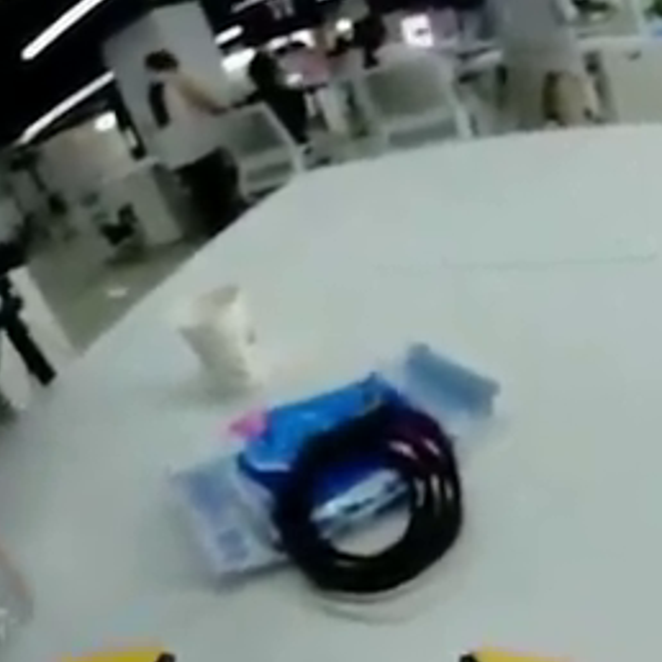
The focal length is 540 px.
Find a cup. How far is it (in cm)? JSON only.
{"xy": [229, 363], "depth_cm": 46.8}
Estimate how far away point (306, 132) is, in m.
2.915
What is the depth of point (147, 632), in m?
0.306
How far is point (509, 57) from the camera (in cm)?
224.1
